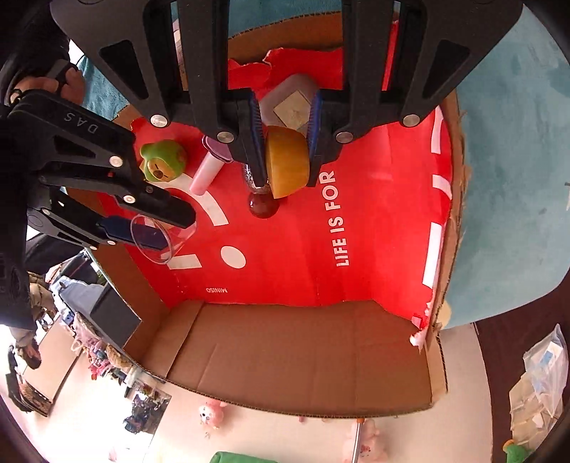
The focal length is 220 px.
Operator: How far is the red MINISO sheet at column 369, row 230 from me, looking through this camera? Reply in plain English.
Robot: It's 18.6 cm away.
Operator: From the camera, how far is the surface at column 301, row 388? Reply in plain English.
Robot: Estimated at 16.8 cm.
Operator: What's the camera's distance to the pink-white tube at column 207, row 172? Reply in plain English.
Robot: Somewhere near 16.8 cm.
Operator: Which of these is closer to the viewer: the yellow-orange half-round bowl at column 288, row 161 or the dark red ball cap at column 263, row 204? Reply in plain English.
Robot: That would be the yellow-orange half-round bowl.
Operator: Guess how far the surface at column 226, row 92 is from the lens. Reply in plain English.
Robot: Depth: 6.4 cm.
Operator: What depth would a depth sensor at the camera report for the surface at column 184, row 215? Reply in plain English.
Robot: The surface at column 184, row 215 sits about 13.1 cm away.
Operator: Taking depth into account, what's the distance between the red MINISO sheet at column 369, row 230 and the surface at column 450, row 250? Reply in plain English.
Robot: Looks like 8.1 cm.
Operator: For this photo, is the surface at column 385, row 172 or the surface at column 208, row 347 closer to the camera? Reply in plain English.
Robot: Closer: the surface at column 385, row 172
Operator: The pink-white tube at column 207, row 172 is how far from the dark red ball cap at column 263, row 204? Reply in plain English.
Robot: roughly 5.4 cm
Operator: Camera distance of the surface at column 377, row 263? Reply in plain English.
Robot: Approximately 19.9 cm.
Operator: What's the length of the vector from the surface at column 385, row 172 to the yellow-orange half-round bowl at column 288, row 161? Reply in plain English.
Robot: I get 9.2 cm.
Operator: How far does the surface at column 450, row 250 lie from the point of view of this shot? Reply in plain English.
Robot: About 11.2 cm.
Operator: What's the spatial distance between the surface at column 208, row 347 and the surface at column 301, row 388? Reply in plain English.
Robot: I'd say 12.8 cm.
